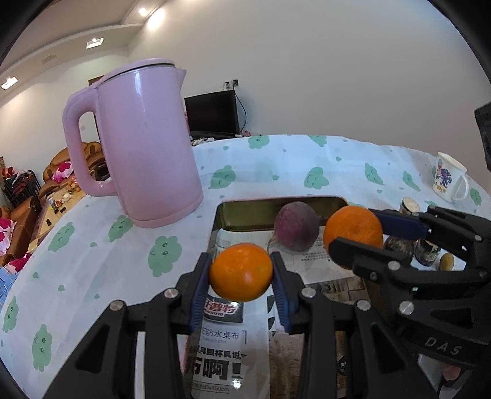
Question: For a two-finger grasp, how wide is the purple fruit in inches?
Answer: roughly 1.8 inches

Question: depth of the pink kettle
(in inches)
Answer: roughly 6.8 inches

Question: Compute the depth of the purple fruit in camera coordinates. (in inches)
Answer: roughly 6.8 inches

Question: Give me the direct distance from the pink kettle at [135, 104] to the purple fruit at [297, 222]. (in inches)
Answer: roughly 8.9 inches

